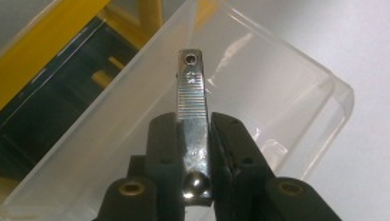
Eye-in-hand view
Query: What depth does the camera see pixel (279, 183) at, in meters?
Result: 0.077
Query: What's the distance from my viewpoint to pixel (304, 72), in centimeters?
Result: 12.8
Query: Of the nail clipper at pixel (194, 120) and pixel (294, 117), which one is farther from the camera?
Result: pixel (294, 117)
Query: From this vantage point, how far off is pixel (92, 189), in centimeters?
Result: 19.7
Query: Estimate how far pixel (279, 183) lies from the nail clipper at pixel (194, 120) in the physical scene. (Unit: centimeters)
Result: 3.2
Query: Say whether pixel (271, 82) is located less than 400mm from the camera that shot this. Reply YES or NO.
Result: YES
